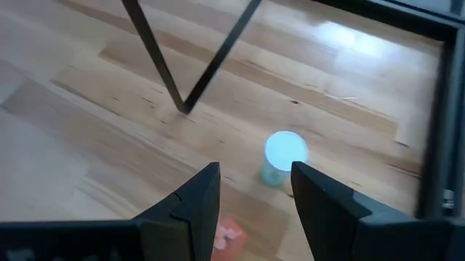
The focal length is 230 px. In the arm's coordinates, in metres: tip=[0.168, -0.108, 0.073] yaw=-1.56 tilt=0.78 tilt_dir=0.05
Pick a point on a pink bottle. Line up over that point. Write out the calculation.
Pink bottle: pixel (229, 235)
Spot straight below the gripper: (254, 199)
Offset right in the image ~ -0.020 m
Offset up in the image ~ -0.028 m
Image right, in the arm's axes = (cos(yaw), sin(yaw)) = (cos(-1.56), sin(-1.56)) = (0.011, -1.000)
Image up, in the arm's axes = (-sin(yaw), cos(yaw)) = (1.000, 0.011)
Move = offset right * image right + offset up * image up = -0.020 * (0.011, -1.000) + (-0.028) * (1.000, 0.011) = (-0.028, 0.020) m
Target = tip + move = (0.168, -0.108) + (-0.028, 0.020) = (0.140, -0.088) m
Length of the move = sqrt((-0.028)**2 + 0.020**2) = 0.034 m
Already lined up (within 0.02 m)? 0.034 >= 0.02, so no
